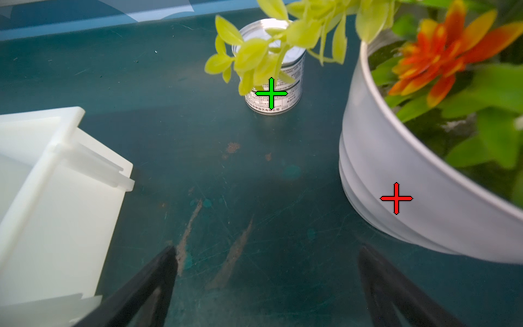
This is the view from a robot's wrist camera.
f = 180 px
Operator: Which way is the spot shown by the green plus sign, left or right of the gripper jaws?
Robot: right
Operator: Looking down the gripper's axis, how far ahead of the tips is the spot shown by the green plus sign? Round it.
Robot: 14 centimetres
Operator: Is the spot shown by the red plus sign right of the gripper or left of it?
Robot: right
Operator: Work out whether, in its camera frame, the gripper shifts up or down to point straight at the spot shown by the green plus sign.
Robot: up
